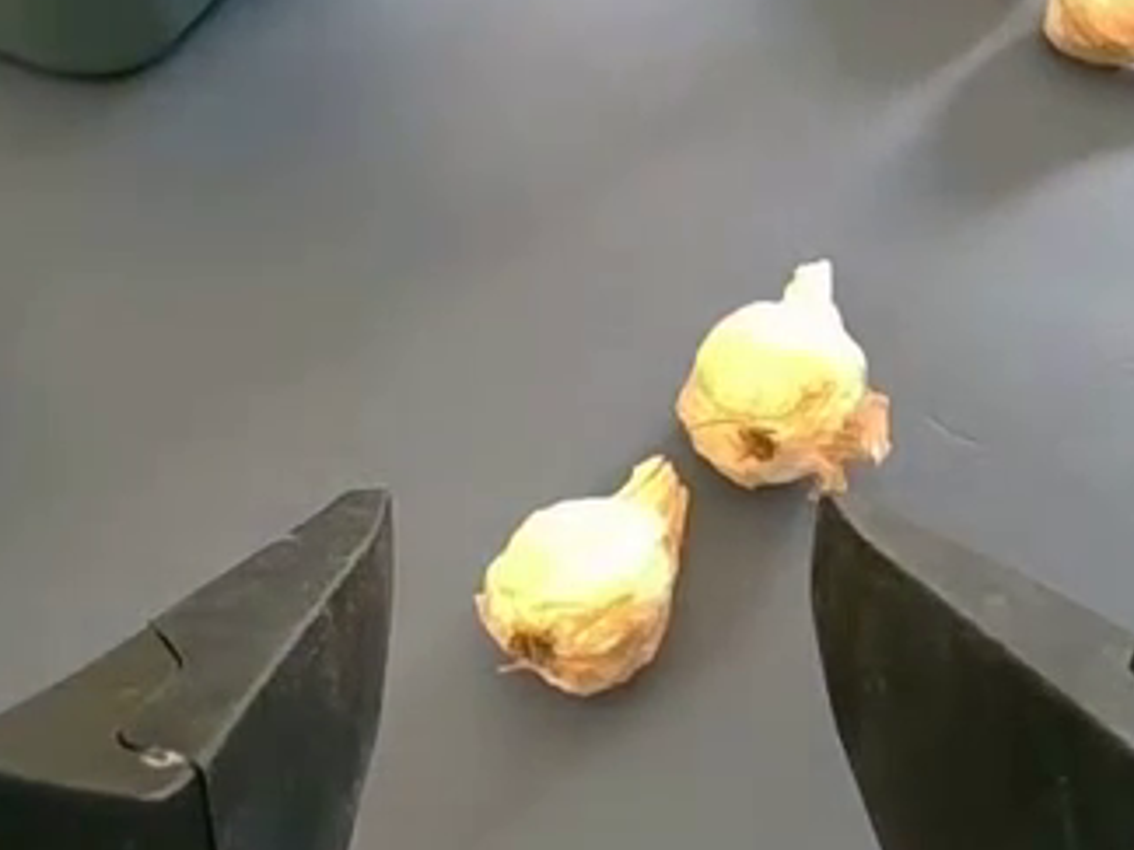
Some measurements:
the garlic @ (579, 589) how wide 4.1 centimeters
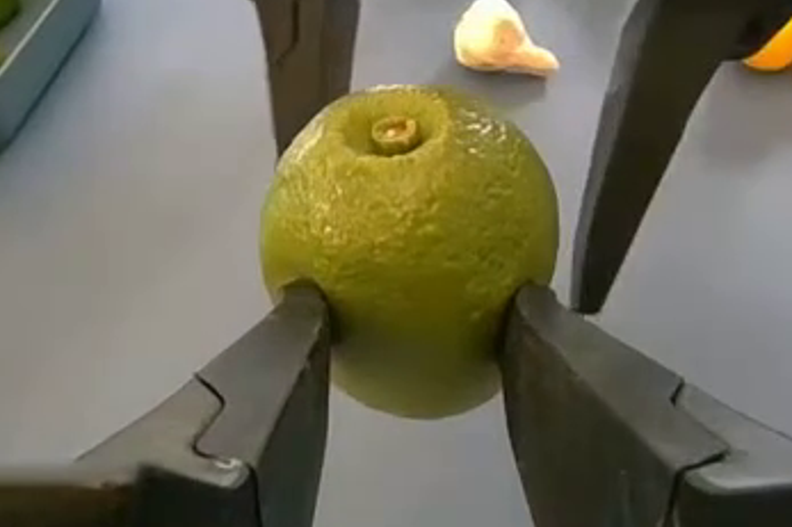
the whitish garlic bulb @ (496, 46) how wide 3.6 centimeters
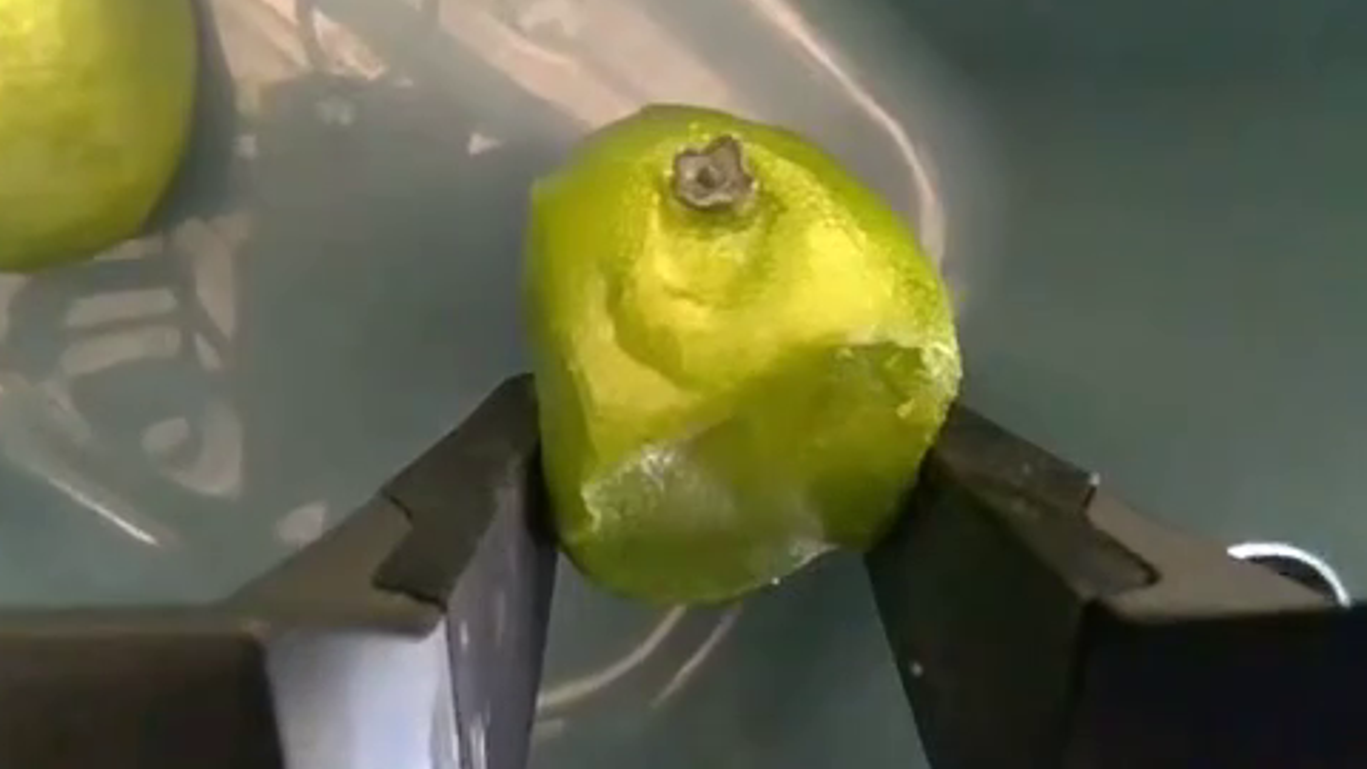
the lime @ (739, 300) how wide 3.7 centimeters
